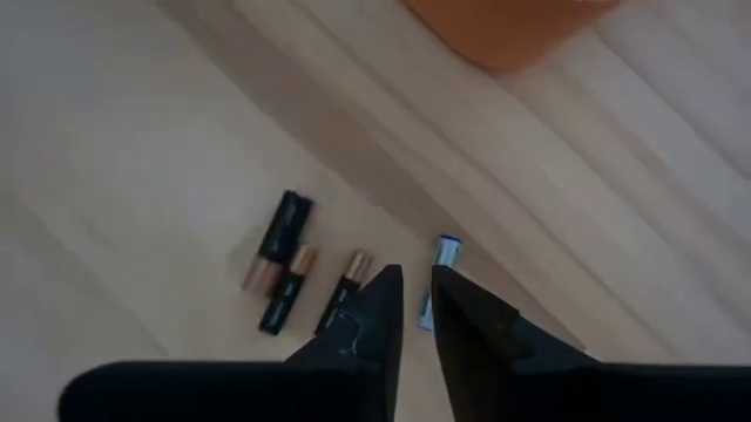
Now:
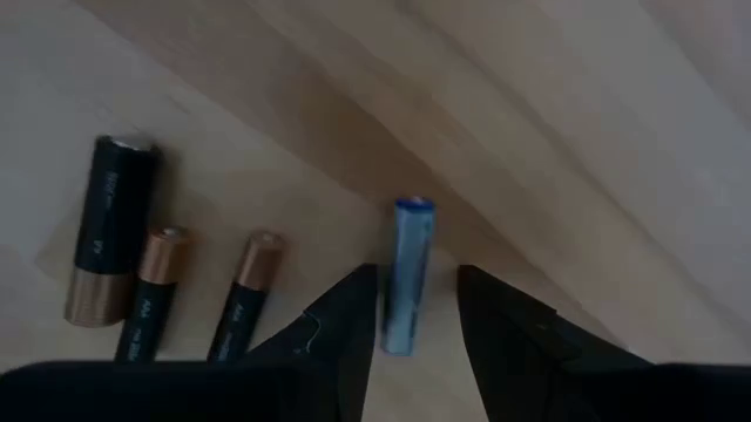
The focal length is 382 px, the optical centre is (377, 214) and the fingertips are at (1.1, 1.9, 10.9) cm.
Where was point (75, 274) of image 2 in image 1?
[256, 262]
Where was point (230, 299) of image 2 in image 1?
[339, 287]
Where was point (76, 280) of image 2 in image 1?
[256, 265]
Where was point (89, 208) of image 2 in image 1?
[275, 222]
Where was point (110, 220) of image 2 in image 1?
[285, 232]
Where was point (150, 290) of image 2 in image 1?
[294, 277]
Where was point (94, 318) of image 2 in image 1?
[260, 289]
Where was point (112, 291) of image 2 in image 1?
[273, 274]
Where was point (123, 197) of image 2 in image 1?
[294, 220]
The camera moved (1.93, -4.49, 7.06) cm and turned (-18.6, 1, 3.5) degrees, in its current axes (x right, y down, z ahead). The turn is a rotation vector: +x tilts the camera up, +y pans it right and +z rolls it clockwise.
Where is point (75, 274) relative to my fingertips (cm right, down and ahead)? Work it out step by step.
Same point in image 1: (256, 262)
Lens distortion: small
With the camera's turn undone = (256, 262) rotated by (18.6, -1, -3.5) degrees = (247, 144)
Parallax in x = 247 - 75 = 172 px
Pixels from centre = 247 - 377 = -130 px
Depth = (focal length × move right - pixels from centre × move ahead) / parallax = (382 × 1.93 - (-130) × 7.06) / 172 = (737.26 - (-917.8)) / 172 = 1655.06 / 172 = 9.6 cm
Right of the camera = (x - centre x) × depth / focal length = (75 - 377) × 9.6 / 382 = -7.6 cm
Down from the camera = (y - centre y) × depth / focal length = (274 - 214) × 9.6 / 382 = 1.5 cm
From the fingertips = (right, down, depth) - fingertips = (-7.6, 1.5, 9.6) - (1.1, 1.9, 10.9) = (-8.7, -0.4, -1.3) cm
Is that point where the fingertips would close? no
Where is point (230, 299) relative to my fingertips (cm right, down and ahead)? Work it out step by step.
Same point in image 1: (339, 287)
Lens distortion: small
With the camera's turn undone = (339, 287) rotated by (18.6, -1, -3.5) degrees = (333, 164)
Parallax in y = 164 - 299 = -135 px
Pixels from centre = 164 - 214 = -50 px
Depth = (focal length × move down - pixels from centre × move ahead) / parallax = (382 × (-4.49) - (-50) × 7.06) / (-135) = (-1715.18 - (-353)) / (-135) = -1362.18 / (-135) = 10.1 cm
Right of the camera = (x - centre x) × depth / focal length = (230 - 377) × 10.1 / 382 = -3.9 cm
Down from the camera = (y - centre y) × depth / focal length = (299 - 214) × 10.1 / 382 = 2.2 cm
From the fingertips = (right, down, depth) - fingertips = (-3.9, 2.2, 10.1) - (1.1, 1.9, 10.9) = (-5.0, 0.3, -0.8) cm
Is that point where the fingertips would close? maybe
